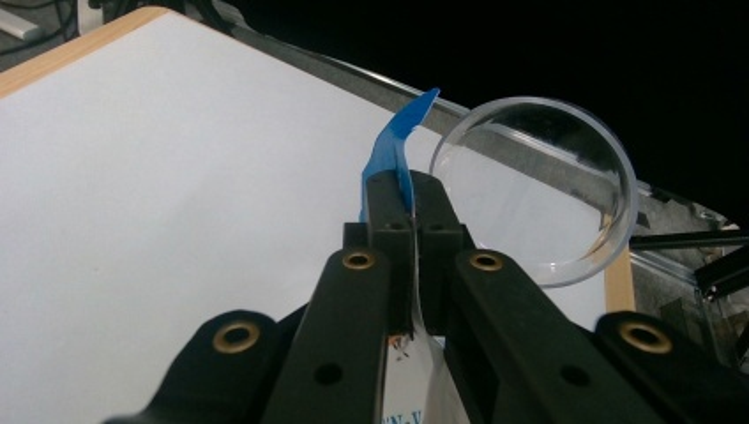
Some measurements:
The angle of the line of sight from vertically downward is 40°.
